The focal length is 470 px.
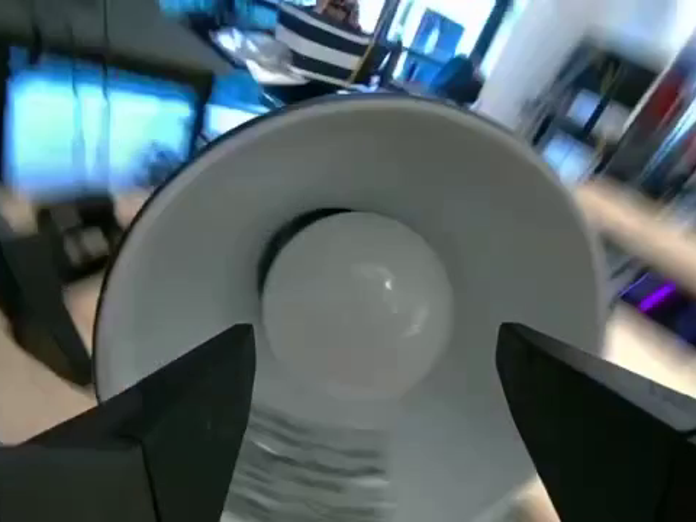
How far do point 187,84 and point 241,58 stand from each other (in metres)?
1.334

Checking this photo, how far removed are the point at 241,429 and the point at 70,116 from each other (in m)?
0.832

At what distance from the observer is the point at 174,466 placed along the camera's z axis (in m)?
0.065

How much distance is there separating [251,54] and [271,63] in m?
0.098

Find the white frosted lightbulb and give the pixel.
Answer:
(357, 308)

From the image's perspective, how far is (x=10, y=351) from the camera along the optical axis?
439mm

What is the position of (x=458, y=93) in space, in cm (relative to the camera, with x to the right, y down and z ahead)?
(77.8, -117.8, 332.9)

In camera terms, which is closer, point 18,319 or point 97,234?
point 18,319

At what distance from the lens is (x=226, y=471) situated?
3.38 inches

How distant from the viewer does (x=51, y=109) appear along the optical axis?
729 mm

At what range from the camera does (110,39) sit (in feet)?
2.480

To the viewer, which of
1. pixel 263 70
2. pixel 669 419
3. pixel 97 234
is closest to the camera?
pixel 669 419

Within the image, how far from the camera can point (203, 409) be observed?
75 mm

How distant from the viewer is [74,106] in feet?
2.464

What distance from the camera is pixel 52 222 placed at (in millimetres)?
220

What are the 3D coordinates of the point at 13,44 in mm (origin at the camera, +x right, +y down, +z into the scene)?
(-484, -313, 662)

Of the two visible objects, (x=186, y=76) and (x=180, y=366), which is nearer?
(x=180, y=366)

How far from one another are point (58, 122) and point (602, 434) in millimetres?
877
